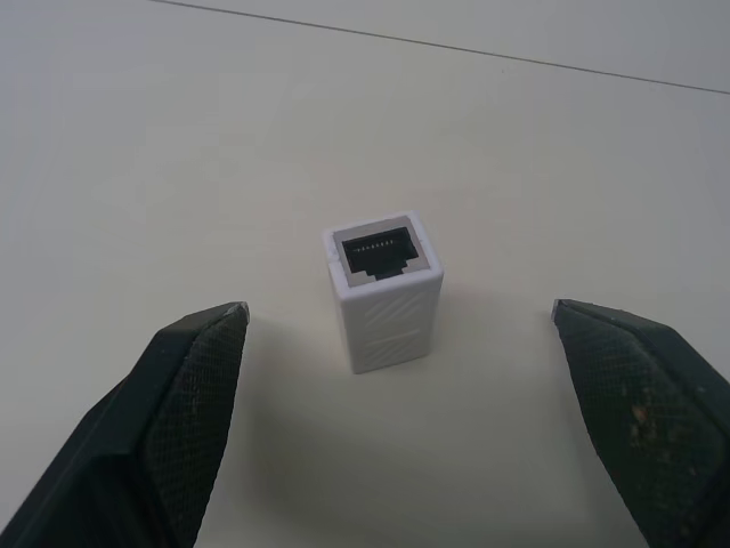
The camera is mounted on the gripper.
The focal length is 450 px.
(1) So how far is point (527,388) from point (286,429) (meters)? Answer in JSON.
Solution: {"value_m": 0.057}
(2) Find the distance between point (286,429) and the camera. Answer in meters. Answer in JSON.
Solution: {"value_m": 0.102}
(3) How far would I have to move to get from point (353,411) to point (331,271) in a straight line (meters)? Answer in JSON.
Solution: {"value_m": 0.036}
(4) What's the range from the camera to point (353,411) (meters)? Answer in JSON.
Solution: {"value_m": 0.105}
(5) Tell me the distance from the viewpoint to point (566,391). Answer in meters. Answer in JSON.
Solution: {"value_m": 0.105}
